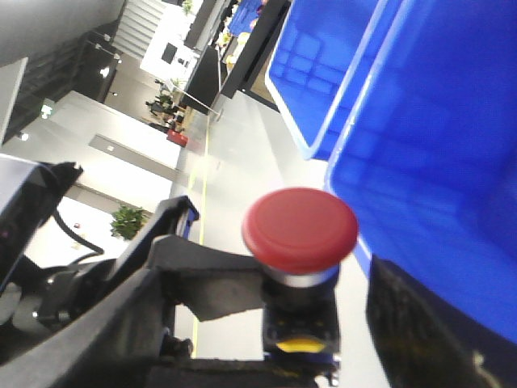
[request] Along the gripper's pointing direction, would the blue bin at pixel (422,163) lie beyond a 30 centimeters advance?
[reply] no
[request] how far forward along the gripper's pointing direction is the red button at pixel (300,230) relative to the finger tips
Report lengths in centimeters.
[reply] 1.7
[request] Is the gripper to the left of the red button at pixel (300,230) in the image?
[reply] yes
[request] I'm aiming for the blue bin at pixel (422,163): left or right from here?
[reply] right
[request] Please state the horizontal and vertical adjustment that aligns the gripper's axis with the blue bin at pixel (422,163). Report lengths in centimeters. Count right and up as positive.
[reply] [14.8, -3.9]
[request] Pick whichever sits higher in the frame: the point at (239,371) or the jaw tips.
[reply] the jaw tips
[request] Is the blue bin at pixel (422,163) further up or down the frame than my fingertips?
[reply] up
